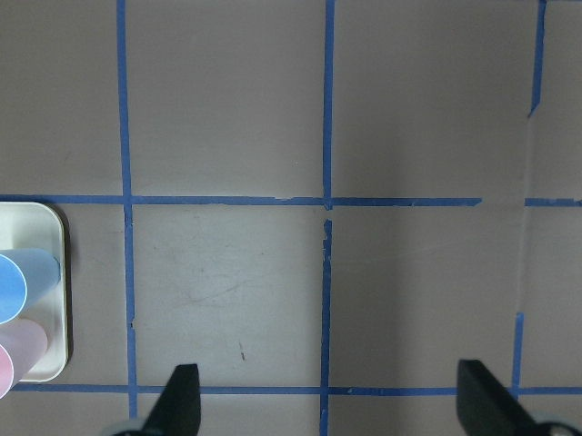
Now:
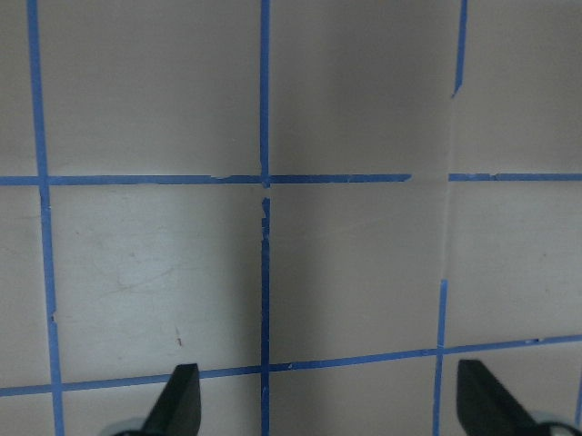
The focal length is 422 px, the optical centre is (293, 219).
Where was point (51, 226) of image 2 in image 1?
[133, 241]
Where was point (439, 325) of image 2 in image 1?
[514, 361]
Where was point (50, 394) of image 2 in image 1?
[127, 395]
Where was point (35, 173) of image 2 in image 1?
[121, 193]
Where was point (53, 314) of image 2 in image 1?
[132, 321]
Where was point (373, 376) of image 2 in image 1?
[438, 410]
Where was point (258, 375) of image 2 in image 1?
[317, 397]
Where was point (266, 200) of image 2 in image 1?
[328, 221]
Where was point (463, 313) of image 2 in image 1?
[542, 350]
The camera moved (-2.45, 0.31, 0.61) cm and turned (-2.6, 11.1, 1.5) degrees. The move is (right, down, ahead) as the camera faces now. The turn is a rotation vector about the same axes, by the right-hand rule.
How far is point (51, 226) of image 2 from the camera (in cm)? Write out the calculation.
Match in image 1: (133, 241)
Lens distortion: small
Corrected for the turn = (133, 241) rotated by (2.6, -11.1, -1.5) degrees = (32, 229)
Parallax in x = 32 − 51 = -19 px
Pixels from centre = 32 − 293 = -261 px
Depth = (focal length × move right − pixels from centre × move ahead) / parallax = (422 × (-2.45) − (-261) × 0.61) / (-19) = (-1033.9 − (-159.21)) / (-19) = -874.69 / (-19) = 46.0 cm
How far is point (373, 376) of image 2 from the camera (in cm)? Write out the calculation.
Match in image 1: (438, 410)
Lens distortion: small
Corrected for the turn = (438, 410) rotated by (2.6, -11.1, -1.5) degrees = (354, 377)
Parallax in x = 354 − 373 = -19 px
Pixels from centre = 354 − 293 = 61 px
Depth = (focal length × move right − pixels from centre × move ahead) / parallax = (422 × (-2.45) − 61 × 0.61) / (-19) = (-1033.9 − 37.21) / (-19) = -1071.11 / (-19) = 56.4 cm
